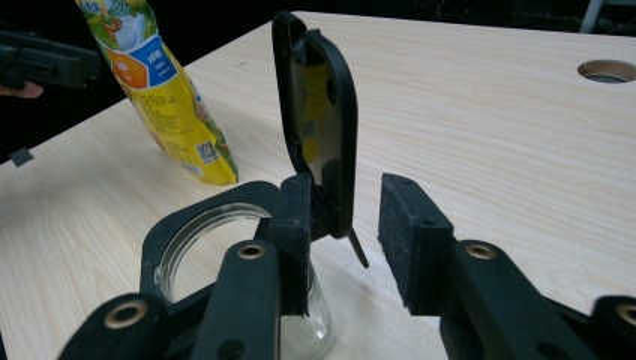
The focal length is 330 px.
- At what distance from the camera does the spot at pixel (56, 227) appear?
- 0.313 meters
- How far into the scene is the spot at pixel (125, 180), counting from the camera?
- 0.347 meters
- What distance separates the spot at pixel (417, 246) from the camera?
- 0.075 meters
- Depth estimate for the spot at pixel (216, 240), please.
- 0.259 meters
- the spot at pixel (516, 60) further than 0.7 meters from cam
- no
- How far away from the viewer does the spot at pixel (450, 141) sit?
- 0.292 meters
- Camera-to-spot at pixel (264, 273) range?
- 0.062 meters
